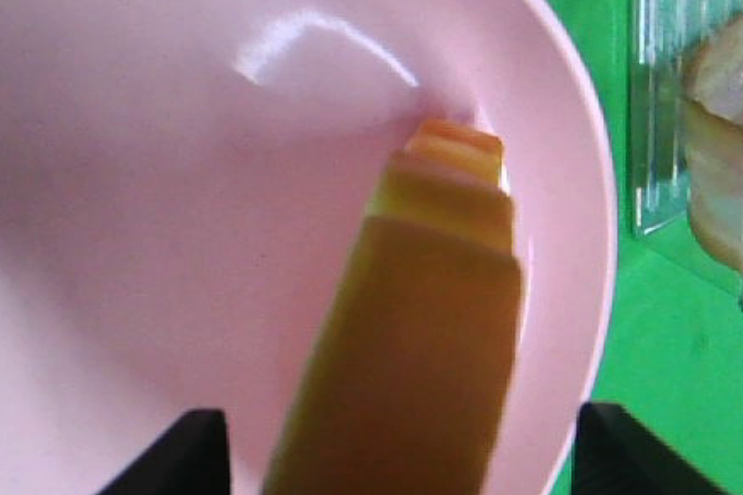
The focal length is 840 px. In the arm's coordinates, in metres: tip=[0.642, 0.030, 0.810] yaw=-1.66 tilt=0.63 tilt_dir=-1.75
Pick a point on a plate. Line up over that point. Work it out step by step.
Plate: pixel (138, 85)
Going straight down, the gripper lands at: (191, 282)
Offset right in the image ≈ -0.008 m
Offset up in the image ≈ 0.041 m
Image right, in the arm's axes = (cos(yaw), sin(yaw)) = (cos(-1.66), sin(-1.66)) = (-0.089, -0.996)
Image up, in the arm's axes = (-sin(yaw), cos(yaw)) = (0.996, -0.089)
Move = offset right · image right + offset up · image up = -0.008 · (-0.089, -0.996) + 0.041 · (0.996, -0.089) = (0.042, 0.004) m
New position = tip + move = (0.642, 0.030) + (0.042, 0.004) = (0.684, 0.034) m
Length of the move = √(0.042² + 0.004²) = 0.042 m
Lined up to begin with (within 0.02 m)? 0.042 ≥ 0.02, so no
